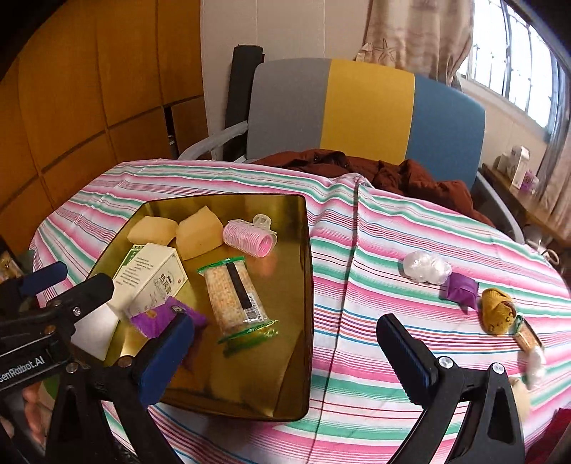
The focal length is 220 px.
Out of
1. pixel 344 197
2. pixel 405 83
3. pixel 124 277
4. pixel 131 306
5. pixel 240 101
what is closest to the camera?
pixel 131 306

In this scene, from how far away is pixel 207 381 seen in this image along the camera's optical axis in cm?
17.5

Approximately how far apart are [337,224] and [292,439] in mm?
296

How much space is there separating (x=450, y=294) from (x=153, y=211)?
48.1 cm

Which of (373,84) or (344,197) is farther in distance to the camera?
(373,84)

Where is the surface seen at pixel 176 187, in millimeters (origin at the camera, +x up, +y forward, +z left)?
(146, 453, 250)

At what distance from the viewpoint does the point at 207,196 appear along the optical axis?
0.32 meters

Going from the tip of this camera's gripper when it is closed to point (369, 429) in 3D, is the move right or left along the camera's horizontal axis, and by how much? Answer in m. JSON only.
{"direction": "right", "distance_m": 0.077}

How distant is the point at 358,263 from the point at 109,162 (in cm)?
110.0

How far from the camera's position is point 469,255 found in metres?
0.30

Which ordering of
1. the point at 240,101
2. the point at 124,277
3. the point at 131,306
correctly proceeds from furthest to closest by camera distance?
the point at 240,101
the point at 124,277
the point at 131,306

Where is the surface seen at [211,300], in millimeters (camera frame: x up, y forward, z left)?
(-53, 220, 77)

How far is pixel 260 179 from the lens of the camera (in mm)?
456

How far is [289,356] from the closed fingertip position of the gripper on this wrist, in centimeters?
9.6

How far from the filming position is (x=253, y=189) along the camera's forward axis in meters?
0.43

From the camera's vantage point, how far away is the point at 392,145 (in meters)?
0.77

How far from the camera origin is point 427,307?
23.6 cm

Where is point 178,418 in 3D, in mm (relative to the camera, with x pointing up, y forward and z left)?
(-158, 143, 99)

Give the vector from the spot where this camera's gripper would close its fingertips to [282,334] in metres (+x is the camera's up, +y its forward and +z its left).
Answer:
(-0.050, 0.086, 0.003)

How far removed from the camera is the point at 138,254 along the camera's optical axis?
22.3cm

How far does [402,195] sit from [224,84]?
127.4 cm

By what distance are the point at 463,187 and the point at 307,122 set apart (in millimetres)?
704

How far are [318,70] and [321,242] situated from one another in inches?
35.05

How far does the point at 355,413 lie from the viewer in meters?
0.15

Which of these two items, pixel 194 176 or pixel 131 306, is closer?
pixel 131 306

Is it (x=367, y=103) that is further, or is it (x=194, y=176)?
(x=367, y=103)

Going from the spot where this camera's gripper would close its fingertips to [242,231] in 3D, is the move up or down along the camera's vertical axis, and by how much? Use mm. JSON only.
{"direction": "up", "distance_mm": 61}
